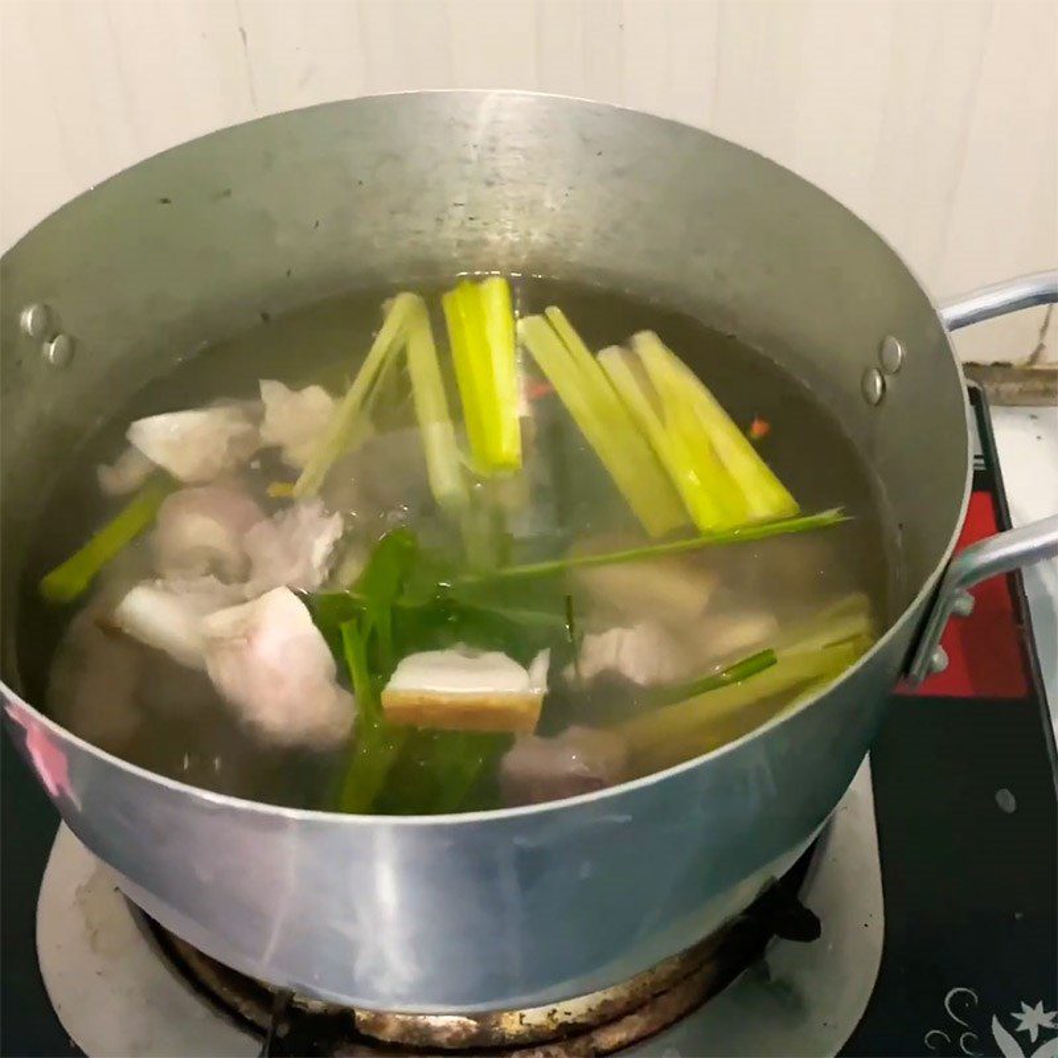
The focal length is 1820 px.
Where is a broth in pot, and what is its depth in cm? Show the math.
Location: (451, 554)
Opposite edges: (28, 594), (881, 508)
Span in pixels = √((881 - 28)² + (594 - 508)²) = 857 px
Physical span ≈ 23.4 cm
Distance from the camera = focal length · physical span / span in pixels = 1820 · 23.4 / 857 = 49.7 cm
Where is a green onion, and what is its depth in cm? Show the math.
Location: (673, 545)
Opposite edges: (472, 579), (845, 516)
Span in pixels = √((845 - 472)² + (579 - 516)²) = 378 px
Physical span ≈ 10.4 cm
Distance from the camera = focal length · physical span / span in pixels = 1820 · 10.4 / 378 = 50.1 cm
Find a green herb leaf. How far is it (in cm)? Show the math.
Location: (106, 542)
Opposite edges: (48, 601), (171, 479)
Span in pixels = √((171 - 48)² + (601 - 479)²) = 173 px
Physical span ≈ 4.8 cm
Distance from the camera = focal length · physical span / span in pixels = 1820 · 4.8 / 173 = 50.5 cm
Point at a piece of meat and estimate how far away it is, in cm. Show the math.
Location: (466, 691)
Opposite edges: (382, 692), (546, 691)
Span in pixels = √((546 - 382)² + (692 - 691)²) = 164 px
Physical span ≈ 4.1 cm
Distance from the camera = focal length · physical span / span in pixels = 1820 · 4.1 / 164 = 45.5 cm
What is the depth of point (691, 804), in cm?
36.4
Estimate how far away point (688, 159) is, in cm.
51.0
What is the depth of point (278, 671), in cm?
45.6
